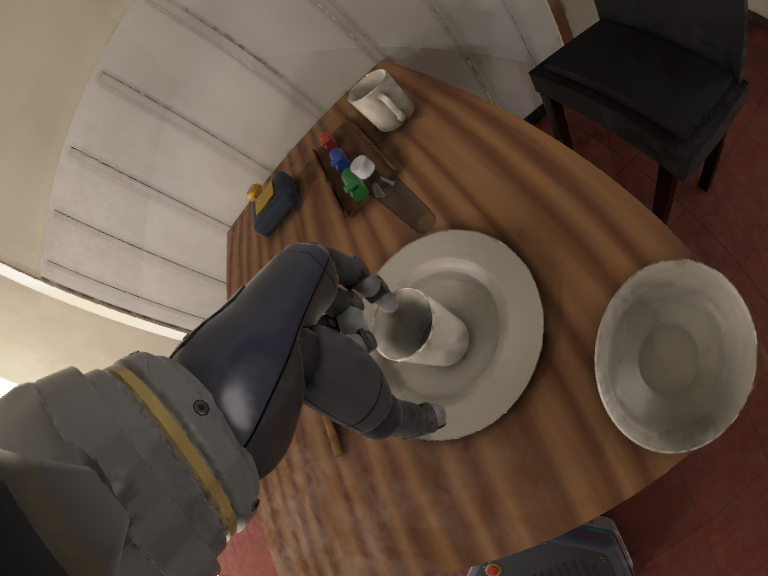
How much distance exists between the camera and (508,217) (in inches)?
13.09

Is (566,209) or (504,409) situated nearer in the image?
(504,409)

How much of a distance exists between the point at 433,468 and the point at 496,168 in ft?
1.22

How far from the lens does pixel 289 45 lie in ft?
2.09

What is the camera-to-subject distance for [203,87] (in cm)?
62.7

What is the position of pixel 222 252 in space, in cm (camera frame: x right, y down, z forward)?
(-62.3, -13.7, 106.6)

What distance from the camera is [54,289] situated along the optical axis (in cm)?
82.2

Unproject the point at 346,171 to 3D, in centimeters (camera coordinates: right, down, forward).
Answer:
(-6.5, -20.3, 50.5)

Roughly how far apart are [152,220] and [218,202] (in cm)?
26.0

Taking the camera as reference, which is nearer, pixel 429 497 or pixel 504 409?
pixel 504 409

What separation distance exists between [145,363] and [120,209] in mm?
1126

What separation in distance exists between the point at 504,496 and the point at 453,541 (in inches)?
3.11

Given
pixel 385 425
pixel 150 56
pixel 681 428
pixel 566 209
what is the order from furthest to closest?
pixel 150 56 → pixel 566 209 → pixel 681 428 → pixel 385 425

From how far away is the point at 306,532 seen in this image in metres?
0.35

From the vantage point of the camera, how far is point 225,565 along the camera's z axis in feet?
5.12

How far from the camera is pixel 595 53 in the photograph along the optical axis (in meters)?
0.52

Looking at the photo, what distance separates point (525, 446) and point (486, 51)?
1.16 metres

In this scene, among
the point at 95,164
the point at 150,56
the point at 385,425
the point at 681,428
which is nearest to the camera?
the point at 385,425

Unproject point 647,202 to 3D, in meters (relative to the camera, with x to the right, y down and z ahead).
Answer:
(0.970, -0.315, 0.805)

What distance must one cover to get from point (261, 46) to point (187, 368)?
91.7 centimetres

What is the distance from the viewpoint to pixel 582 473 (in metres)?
0.20

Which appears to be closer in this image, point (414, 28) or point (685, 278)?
point (685, 278)

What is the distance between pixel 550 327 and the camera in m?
0.27
